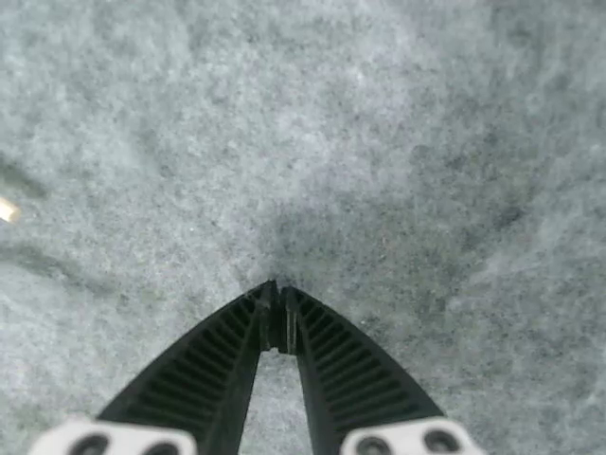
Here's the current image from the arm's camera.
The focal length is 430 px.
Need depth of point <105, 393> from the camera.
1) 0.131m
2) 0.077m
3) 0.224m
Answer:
1) 0.131m
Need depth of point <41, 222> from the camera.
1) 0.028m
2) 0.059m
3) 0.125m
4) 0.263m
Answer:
3) 0.125m
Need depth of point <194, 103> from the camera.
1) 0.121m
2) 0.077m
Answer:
1) 0.121m
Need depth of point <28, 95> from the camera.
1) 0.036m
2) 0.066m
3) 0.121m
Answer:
3) 0.121m
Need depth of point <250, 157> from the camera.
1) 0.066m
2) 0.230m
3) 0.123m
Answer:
3) 0.123m
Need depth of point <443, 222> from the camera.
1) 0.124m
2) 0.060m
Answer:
1) 0.124m
